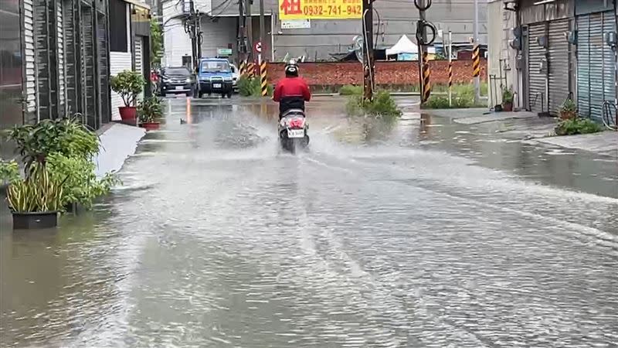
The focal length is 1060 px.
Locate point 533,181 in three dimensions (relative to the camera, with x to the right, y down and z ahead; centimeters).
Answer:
(324, 11, 1523)

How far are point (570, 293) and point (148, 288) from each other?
3.30 meters

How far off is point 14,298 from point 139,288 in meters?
0.97

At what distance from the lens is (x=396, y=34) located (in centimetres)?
7531

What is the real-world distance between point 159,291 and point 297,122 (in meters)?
12.7

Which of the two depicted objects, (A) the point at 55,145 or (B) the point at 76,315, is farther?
(A) the point at 55,145

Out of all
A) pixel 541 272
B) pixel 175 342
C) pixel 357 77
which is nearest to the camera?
pixel 175 342

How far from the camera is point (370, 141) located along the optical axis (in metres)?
23.0

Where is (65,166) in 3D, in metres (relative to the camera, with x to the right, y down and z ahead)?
(-2.79, -0.08, 12.07)

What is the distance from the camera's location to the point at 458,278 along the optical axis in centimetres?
859

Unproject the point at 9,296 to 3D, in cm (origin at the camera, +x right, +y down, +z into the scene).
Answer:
(-233, 95, 823)

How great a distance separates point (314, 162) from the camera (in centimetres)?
1831

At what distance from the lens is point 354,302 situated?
7.82 meters

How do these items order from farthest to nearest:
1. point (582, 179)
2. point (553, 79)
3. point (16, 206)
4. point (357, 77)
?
1. point (357, 77)
2. point (553, 79)
3. point (582, 179)
4. point (16, 206)

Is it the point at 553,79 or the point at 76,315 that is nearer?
the point at 76,315

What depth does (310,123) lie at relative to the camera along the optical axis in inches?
1190

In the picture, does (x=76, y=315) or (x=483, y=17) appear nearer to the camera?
(x=76, y=315)

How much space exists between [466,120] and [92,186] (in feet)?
63.2

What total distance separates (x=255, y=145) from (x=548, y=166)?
715cm

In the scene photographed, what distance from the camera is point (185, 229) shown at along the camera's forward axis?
37.2ft

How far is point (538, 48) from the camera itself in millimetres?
30312

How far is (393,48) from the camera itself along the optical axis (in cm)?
6719

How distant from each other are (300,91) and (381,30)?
180ft
